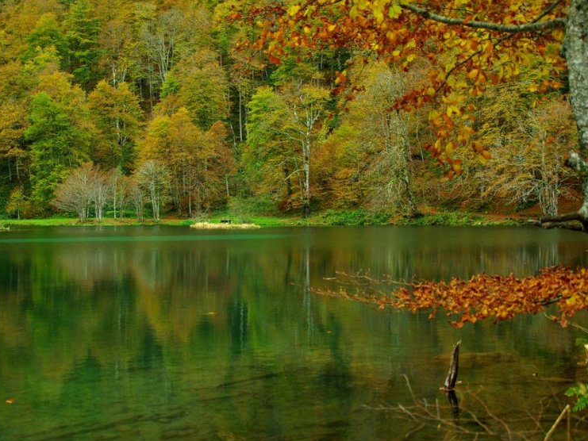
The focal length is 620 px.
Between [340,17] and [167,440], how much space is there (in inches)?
174

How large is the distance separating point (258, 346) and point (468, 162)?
3520 cm

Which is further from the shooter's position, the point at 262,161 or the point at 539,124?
the point at 262,161

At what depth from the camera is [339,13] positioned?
598cm

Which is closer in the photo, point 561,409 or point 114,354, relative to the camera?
point 561,409

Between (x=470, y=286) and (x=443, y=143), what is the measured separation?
1631 millimetres

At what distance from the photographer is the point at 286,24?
5.34 metres

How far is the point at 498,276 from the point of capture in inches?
265

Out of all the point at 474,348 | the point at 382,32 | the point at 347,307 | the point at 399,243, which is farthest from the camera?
the point at 399,243

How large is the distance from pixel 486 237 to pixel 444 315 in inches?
781

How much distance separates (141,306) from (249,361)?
5.72 metres

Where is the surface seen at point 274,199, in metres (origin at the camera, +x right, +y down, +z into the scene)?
(-1.71, -1.90, 56.22)

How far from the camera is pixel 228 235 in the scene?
40.4 metres

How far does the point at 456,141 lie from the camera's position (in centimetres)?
606

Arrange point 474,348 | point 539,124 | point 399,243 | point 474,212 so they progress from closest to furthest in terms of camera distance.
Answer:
point 474,348 → point 399,243 → point 539,124 → point 474,212

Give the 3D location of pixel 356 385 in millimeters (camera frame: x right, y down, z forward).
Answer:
(785, 2059, 7736)

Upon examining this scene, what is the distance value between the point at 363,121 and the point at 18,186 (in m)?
39.8

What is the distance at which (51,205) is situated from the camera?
6571cm

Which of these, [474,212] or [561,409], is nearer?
[561,409]

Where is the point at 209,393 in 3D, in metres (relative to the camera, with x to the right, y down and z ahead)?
(-1.02, 2.10, 7.54)

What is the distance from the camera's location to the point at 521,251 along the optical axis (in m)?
23.4

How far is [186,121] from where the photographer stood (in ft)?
206

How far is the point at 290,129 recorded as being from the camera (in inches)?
2219
